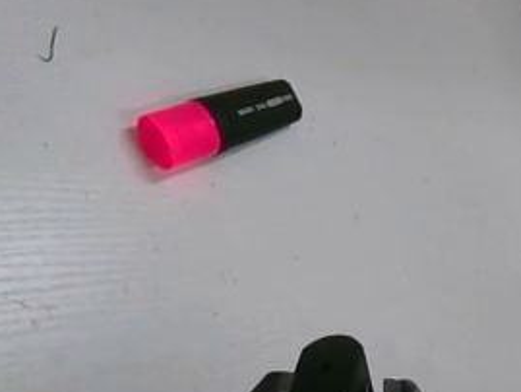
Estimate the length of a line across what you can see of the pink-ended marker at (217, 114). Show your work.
Actual span: about 2.6 cm
Edge pixels: (211, 95), (228, 149)
Apparent span = sqrt((228 - 211)^2 + (149 - 95)^2) = 57 px
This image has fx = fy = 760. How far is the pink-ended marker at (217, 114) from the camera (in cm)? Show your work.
Depth = focal length * actual span / apparent span = 760 * 2.6 / 57 = 34.7 cm
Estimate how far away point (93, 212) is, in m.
0.305
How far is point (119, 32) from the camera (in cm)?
34.1
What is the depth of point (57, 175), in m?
0.297
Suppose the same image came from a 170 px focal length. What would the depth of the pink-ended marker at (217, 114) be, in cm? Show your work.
Depth = focal length * actual span / apparent span = 170 * 2.6 / 57 = 7.8 cm
